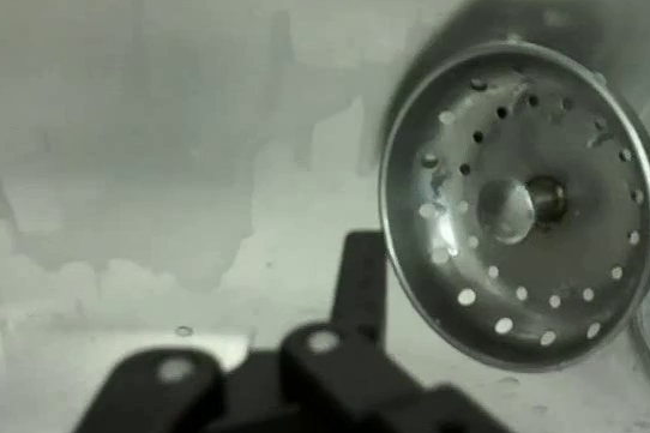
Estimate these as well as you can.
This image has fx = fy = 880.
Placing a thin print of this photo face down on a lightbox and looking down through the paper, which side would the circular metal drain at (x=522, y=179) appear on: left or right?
Left
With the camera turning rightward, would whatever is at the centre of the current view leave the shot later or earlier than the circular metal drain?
Earlier
